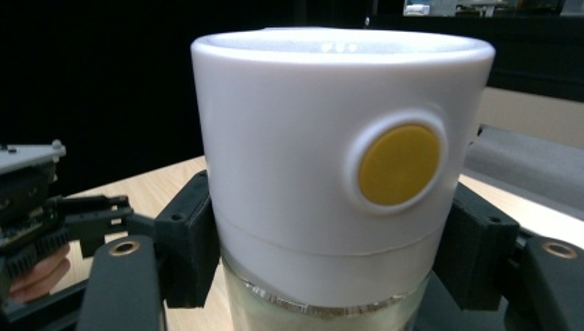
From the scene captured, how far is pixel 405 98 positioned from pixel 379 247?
0.101 feet

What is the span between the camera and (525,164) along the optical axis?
175.3 centimetres

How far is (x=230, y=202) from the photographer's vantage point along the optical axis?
0.065 meters

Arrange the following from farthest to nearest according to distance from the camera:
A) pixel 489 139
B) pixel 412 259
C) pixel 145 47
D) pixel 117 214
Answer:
pixel 489 139, pixel 145 47, pixel 117 214, pixel 412 259

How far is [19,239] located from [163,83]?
95.3 cm

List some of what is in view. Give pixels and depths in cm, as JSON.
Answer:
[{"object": "yellow round button", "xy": [397, 164], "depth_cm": 5.3}, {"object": "white lid", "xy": [331, 151], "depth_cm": 5.0}]

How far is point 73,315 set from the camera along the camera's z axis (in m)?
0.063

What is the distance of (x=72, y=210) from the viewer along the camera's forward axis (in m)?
0.260

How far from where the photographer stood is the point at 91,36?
891mm

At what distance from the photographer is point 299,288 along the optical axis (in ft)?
0.214

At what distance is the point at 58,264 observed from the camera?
0.258 m

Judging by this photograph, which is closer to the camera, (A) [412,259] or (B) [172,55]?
(A) [412,259]

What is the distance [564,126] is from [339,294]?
5.096 ft

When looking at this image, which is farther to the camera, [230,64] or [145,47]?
[145,47]

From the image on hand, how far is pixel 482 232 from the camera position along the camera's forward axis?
0.069 meters

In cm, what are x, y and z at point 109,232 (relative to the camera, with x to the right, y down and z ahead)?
(-16.2, 6.0, 26.5)

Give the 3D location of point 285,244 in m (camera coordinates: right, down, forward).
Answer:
(-0.001, 0.016, 0.061)

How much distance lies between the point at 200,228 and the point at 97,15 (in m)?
1.091
